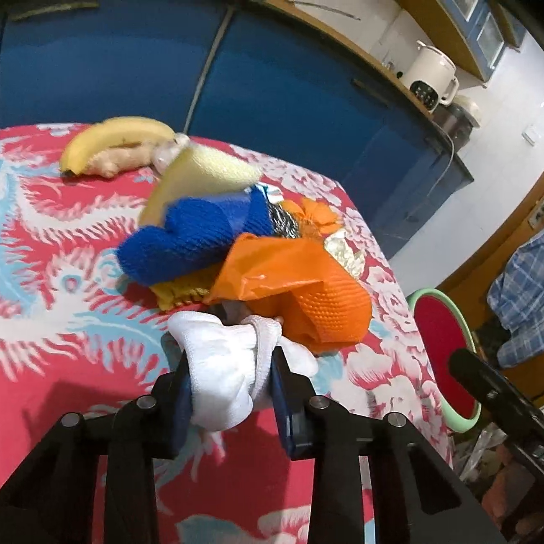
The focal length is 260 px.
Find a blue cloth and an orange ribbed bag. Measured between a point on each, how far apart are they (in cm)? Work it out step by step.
Blue cloth: at (196, 239), depth ≈ 10.9 cm
Orange ribbed bag: at (288, 278), depth ≈ 11.9 cm
Offset in the image plane ≈ 4.5 cm
Depth offset = 11.9 - 10.9 = 1.0 cm
Straight-line distance = √(offset in the image plane² + depth offset²) = √(4.5² + 1.0²) = 4.6 cm
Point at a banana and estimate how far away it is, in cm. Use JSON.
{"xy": [116, 131], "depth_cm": 21.9}
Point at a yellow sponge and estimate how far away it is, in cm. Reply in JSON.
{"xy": [200, 170], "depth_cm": 12.8}
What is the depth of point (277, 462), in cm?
12.4
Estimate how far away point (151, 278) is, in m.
0.129
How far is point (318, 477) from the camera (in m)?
0.047
